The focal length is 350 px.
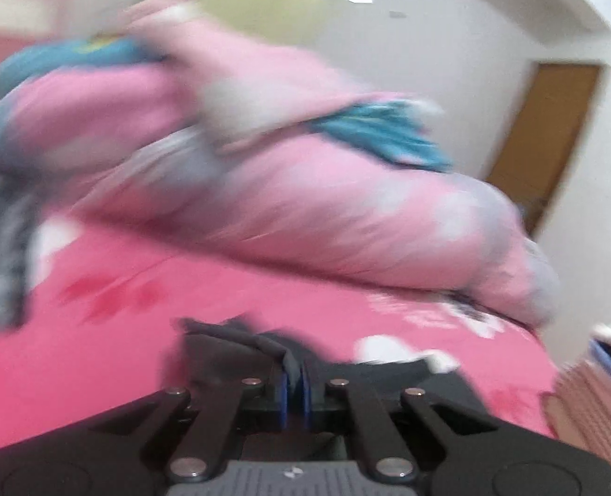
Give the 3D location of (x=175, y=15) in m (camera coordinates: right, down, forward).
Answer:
(-0.199, -0.378, 0.435)

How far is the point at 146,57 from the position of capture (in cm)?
44.2

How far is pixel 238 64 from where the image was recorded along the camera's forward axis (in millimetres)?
434

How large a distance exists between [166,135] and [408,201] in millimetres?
409

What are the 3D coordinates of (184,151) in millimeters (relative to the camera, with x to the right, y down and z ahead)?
(-157, -130, 426)

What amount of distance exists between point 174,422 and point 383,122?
0.711 m

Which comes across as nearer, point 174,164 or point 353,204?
point 174,164

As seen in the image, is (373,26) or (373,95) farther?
(373,26)

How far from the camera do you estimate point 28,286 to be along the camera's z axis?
29.1 cm

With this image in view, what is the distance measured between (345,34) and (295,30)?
514 millimetres

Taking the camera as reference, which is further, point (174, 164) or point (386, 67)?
point (386, 67)

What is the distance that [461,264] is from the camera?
66.3 cm

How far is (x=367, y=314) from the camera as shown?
0.539 meters

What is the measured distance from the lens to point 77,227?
1.399 feet

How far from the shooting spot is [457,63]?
210.4cm

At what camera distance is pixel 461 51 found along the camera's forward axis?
6.769 feet

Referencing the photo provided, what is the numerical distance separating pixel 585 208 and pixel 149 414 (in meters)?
2.064

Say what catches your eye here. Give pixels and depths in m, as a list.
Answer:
- teal cloth (382, 137): 0.660 m
- rolled pink quilt (289, 188): 0.485 m
- brown door (541, 141): 1.816 m
